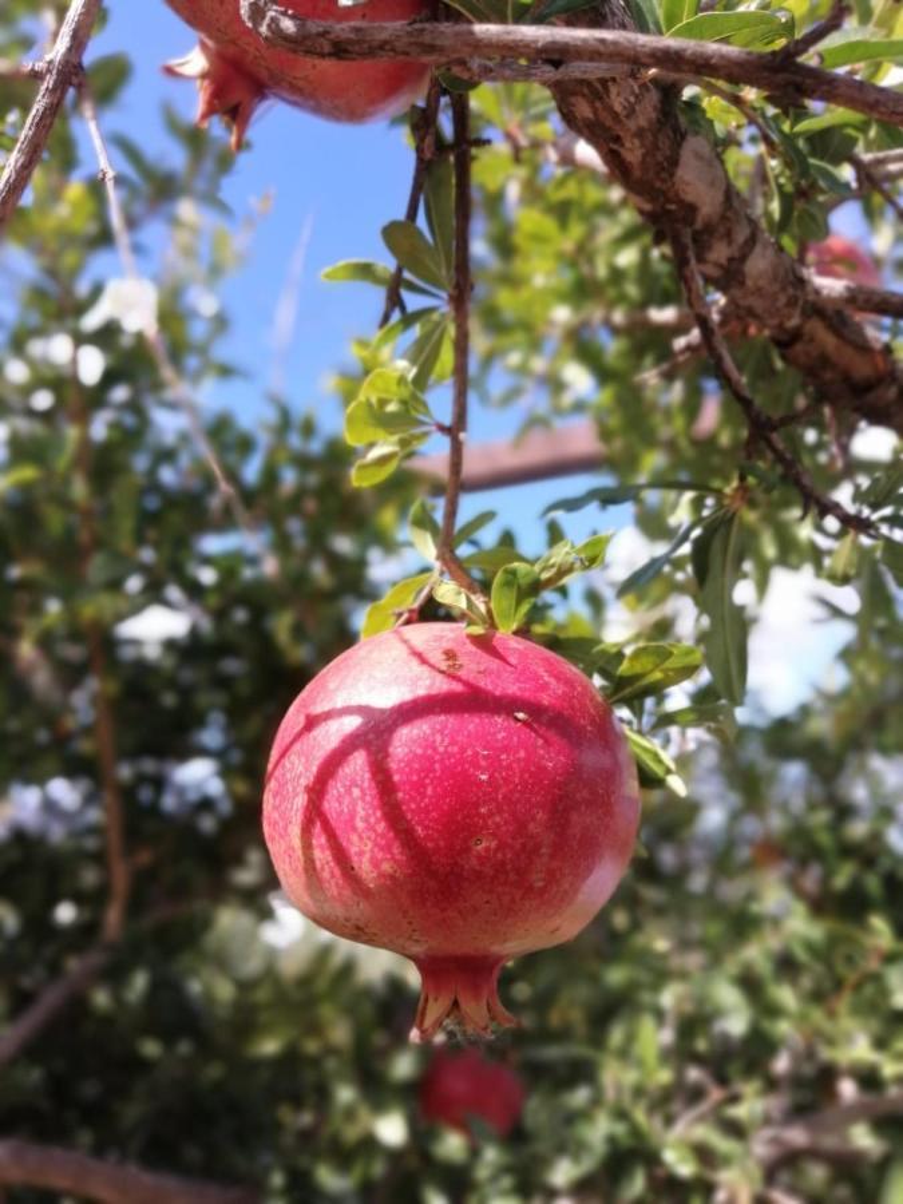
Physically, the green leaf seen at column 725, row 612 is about 50 mm in length.
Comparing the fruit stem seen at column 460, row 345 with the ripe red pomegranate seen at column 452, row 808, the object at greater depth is the fruit stem.
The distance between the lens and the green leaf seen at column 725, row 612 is 517 mm.
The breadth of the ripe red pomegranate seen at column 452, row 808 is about 92 mm.
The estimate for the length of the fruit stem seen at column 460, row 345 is 129 mm.
